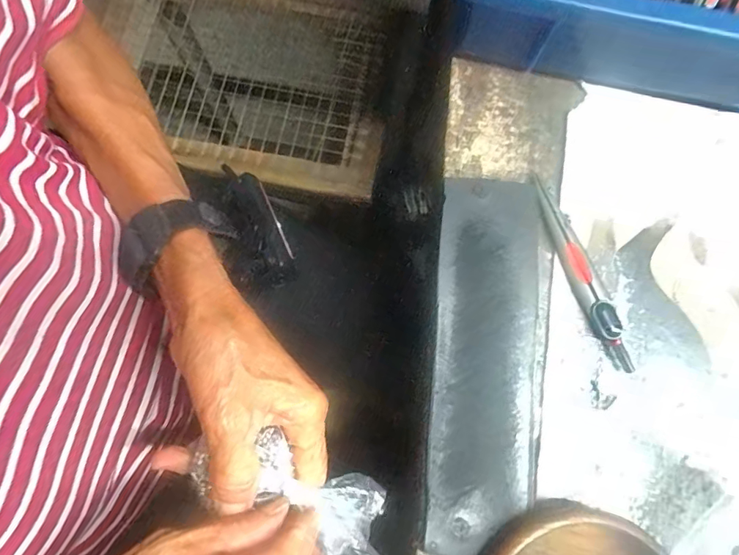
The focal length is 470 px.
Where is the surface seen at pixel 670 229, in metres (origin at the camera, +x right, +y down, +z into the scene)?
(0.195, -0.031, 0.301)

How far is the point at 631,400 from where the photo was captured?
27.7 cm

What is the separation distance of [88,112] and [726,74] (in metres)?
0.370

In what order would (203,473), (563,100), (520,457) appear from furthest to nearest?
1. (563,100)
2. (520,457)
3. (203,473)

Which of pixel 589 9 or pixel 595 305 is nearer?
pixel 589 9

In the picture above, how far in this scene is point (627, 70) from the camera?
30.0 cm

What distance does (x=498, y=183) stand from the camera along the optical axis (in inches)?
11.71

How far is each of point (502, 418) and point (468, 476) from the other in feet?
0.121

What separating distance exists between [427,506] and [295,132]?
0.392 m

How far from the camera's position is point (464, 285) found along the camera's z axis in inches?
10.89

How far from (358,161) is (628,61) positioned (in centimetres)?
26.6

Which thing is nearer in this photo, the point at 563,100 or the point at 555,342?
the point at 555,342

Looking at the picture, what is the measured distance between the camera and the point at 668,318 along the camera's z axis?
0.291 metres

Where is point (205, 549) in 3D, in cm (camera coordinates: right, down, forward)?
(-6.9, 11.5, 19.7)

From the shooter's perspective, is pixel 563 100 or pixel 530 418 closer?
pixel 530 418

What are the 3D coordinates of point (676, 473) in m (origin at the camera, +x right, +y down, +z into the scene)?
(0.178, 0.113, 0.270)

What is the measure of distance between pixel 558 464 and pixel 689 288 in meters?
0.139

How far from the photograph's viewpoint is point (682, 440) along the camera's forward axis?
273 mm

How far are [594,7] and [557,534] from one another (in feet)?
0.901

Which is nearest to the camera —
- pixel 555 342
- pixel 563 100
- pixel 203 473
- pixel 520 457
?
pixel 203 473

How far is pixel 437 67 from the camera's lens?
19.84 inches

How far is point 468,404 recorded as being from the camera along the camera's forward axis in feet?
0.857

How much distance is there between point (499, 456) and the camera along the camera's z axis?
10.07 inches
